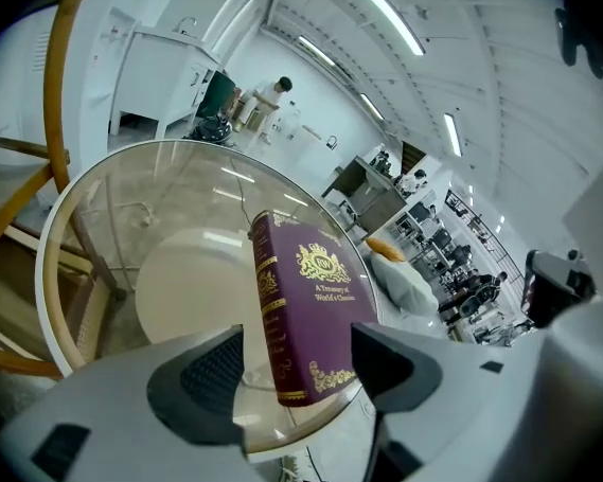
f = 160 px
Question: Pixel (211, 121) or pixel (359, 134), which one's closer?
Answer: pixel (211, 121)

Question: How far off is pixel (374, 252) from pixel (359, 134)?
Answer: approximately 20.2 ft

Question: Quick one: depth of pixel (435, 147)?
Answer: approximately 11.9 ft

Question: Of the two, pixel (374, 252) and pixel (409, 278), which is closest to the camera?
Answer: pixel (409, 278)

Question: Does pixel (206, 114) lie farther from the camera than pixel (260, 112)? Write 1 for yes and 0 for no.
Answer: 0

